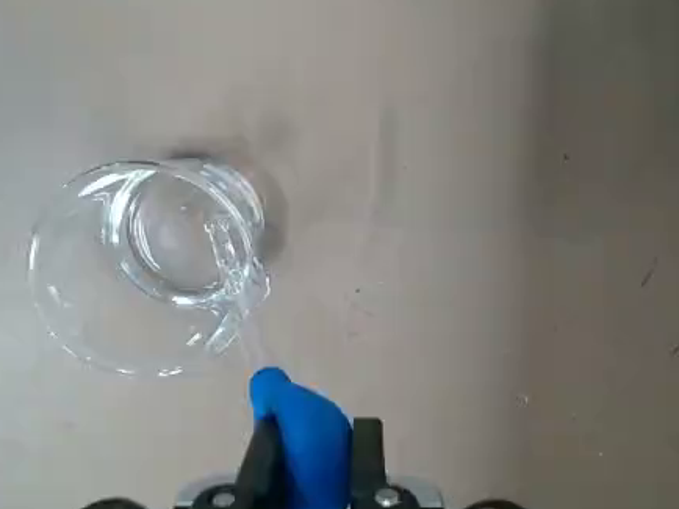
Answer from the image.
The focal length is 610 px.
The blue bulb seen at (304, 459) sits 2 cm from the gripper's fingertips.
